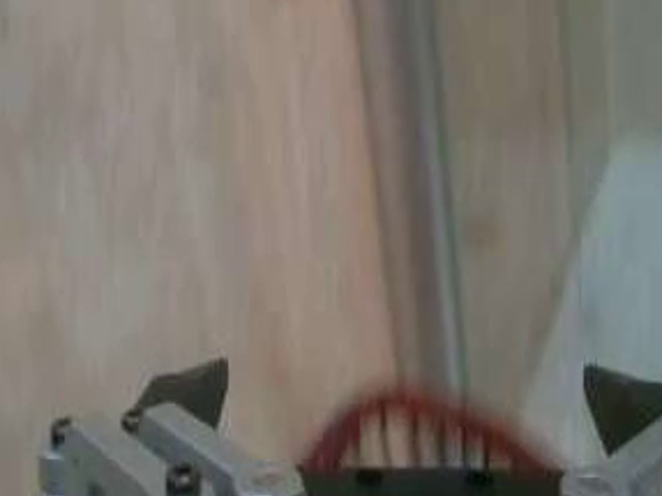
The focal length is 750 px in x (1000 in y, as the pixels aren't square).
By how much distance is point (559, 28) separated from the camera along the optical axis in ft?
1.409

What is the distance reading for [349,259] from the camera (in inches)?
16.90

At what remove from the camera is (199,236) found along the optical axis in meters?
0.331

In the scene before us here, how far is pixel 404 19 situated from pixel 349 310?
13.3 cm

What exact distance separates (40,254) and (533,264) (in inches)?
12.62

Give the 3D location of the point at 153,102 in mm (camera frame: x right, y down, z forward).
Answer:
(-70, -44, 300)

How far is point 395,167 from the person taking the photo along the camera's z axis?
18.50 inches

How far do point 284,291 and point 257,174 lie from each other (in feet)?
0.165

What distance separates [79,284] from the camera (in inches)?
10.97

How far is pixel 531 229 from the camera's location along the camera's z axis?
47.8cm

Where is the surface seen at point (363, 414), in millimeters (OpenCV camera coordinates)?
(19, 69, 434)

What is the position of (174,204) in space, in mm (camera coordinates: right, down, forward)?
(-64, -14, 316)

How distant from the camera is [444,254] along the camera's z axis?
0.494 metres

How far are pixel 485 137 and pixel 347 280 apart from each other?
0.386 ft

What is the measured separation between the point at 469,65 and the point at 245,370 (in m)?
0.202

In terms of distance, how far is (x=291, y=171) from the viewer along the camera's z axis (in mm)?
384

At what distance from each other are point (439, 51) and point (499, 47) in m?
0.037

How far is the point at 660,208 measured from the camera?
0.445 metres
